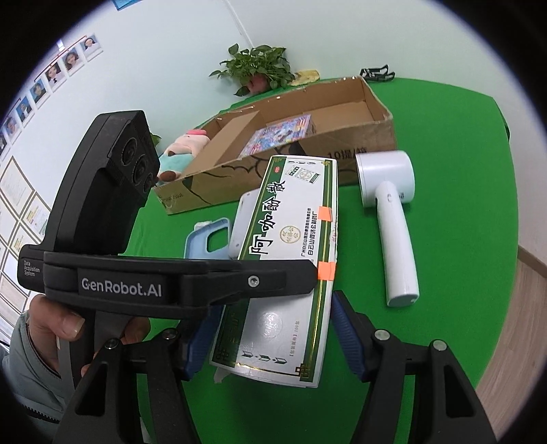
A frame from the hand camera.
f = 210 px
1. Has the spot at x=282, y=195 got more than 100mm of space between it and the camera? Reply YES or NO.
YES.
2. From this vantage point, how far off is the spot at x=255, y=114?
Depth: 42cm.
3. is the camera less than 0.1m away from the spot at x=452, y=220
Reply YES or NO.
NO.
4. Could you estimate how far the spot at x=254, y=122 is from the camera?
About 42cm.
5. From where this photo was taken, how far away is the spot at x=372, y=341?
Approximately 7cm.
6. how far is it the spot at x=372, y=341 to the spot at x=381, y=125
The distance is about 21cm.
